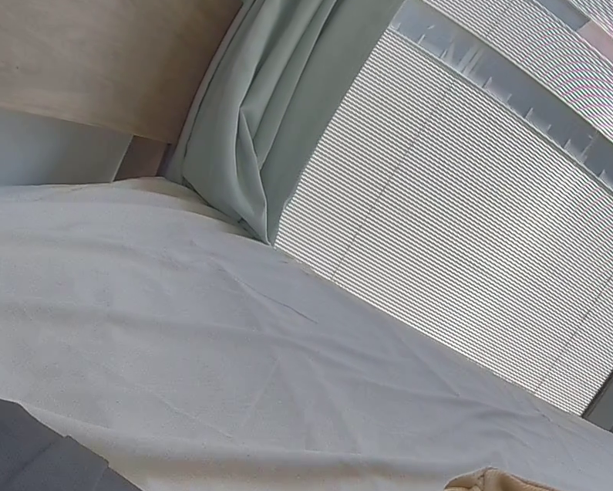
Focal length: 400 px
Operator: Is point (x=384, y=163) further away from the camera than point (x=230, y=460)?
Robot: yes
Operator: Can you tell how far point (x=515, y=349) is from the camera? (Unit: millimeters)
Robot: 1100 millimeters
Operator: Where along the depth axis is point (x=550, y=224), counting from the camera? (Unit: millimeters)
Robot: 1046 millimeters
Operator: Do you think point (x=355, y=326) or point (x=489, y=252) is closer to the camera?
Robot: point (x=355, y=326)
Operator: How far does point (x=515, y=349) sit from point (x=355, y=326)? (Unit: millimeters)
Robot: 638 millimeters
